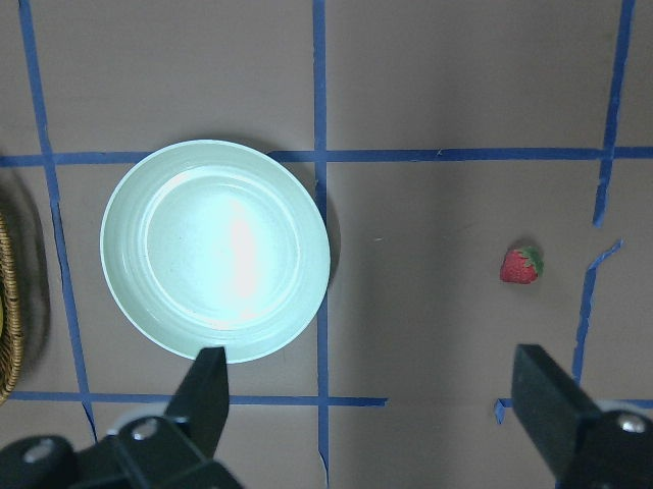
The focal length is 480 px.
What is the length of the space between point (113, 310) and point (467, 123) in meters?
0.360

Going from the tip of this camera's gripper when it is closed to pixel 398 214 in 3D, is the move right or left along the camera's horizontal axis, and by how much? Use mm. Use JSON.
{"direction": "right", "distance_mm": 44}

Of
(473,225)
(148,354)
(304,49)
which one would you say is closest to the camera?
(304,49)

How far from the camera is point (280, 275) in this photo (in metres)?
0.424

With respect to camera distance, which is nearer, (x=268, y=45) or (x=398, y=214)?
(x=268, y=45)

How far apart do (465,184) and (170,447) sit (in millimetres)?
354

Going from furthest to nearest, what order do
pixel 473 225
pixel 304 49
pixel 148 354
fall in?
pixel 148 354 → pixel 473 225 → pixel 304 49

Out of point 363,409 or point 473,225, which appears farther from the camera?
point 363,409

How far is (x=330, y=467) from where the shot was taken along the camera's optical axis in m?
0.483

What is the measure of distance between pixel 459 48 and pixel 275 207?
0.196 metres

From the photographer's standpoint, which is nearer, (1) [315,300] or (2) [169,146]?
(2) [169,146]

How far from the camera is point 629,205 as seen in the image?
404 millimetres

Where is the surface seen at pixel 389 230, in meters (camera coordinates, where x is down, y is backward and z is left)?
(-0.011, -0.417, -0.048)

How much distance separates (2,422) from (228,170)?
1.184ft

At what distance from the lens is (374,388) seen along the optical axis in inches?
18.02

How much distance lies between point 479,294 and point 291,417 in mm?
217

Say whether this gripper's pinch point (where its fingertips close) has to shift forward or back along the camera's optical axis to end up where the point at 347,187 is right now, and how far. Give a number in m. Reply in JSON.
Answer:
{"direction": "forward", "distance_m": 0.250}

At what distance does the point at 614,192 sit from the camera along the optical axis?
0.401m

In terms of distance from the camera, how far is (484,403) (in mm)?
457

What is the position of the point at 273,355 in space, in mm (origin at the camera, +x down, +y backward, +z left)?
(107, -453, 58)

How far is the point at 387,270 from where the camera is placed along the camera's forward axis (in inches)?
16.81

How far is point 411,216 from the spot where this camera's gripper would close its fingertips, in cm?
26.7

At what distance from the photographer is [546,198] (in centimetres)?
40.5

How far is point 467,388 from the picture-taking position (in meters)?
0.454

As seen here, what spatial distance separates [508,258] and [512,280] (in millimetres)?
19

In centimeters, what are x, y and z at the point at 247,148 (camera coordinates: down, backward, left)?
(-7.6, -38.2, 7.0)

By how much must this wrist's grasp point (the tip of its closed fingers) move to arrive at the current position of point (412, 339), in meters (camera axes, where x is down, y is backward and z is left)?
(0.051, -0.284, -0.061)
